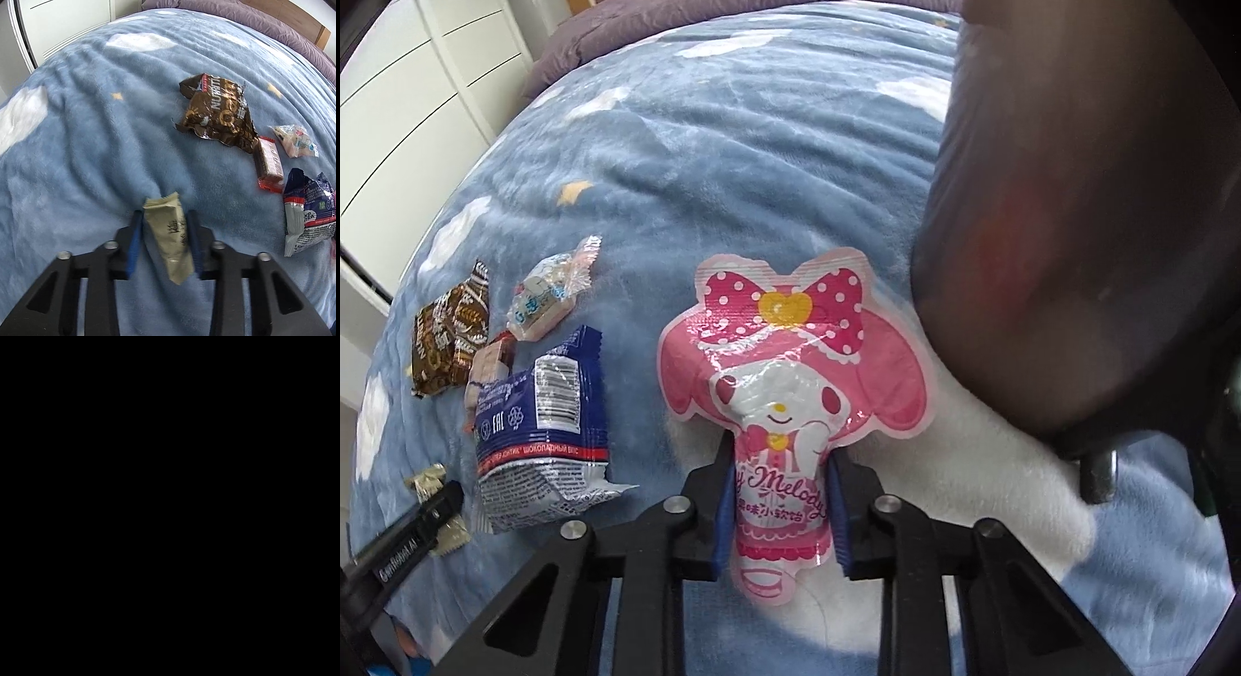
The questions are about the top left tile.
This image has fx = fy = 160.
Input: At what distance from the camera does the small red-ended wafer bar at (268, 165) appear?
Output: 0.12 meters
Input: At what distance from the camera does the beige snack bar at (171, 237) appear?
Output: 0.09 meters
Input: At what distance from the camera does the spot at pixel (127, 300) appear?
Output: 0.08 meters
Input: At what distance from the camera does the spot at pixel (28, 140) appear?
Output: 0.13 meters
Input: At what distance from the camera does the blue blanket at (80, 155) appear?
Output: 0.12 meters
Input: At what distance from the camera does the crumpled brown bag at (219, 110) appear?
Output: 0.12 meters
